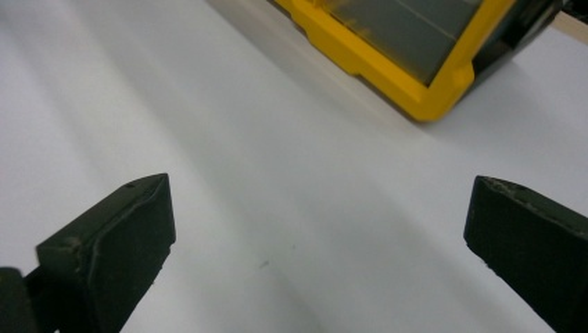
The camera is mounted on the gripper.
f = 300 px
Please identify which of the spot at pixel (362, 25) and the spot at pixel (271, 236) is nearest the camera.
1. the spot at pixel (271, 236) 2. the spot at pixel (362, 25)
1
Please identify which of the spot at pixel (83, 172) and the spot at pixel (118, 85) is nearest the camera.
1. the spot at pixel (83, 172) 2. the spot at pixel (118, 85)
1
I'd like the distance from the camera to the spot at pixel (422, 45).
1. 2.2 inches 2. 7.9 inches 3. 1.2 inches 4. 4.2 inches
2
Camera-to-spot at pixel (499, 153) range?
1. 5.2 inches 2. 8.7 inches
2
For this image, determine the depth of the spot at pixel (232, 143).
1. 27.2 inches 2. 8.1 inches 3. 4.4 inches 4. 14.9 inches
2
how far is it the spot at pixel (499, 153) to the spot at pixel (422, 45)
1. 2.0 inches 2. 7.7 inches 3. 3.9 inches
3
